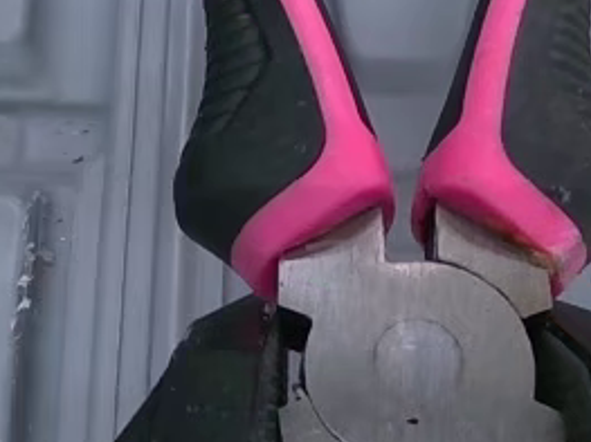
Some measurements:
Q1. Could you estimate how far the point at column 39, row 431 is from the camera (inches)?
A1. 5.3 inches

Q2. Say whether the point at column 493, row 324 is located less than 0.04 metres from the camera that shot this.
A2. no

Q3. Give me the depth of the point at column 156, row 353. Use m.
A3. 0.133 metres

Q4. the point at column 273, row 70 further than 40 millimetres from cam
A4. yes

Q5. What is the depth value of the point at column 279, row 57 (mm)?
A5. 90 millimetres

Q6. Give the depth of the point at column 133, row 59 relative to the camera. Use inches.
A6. 5.7 inches

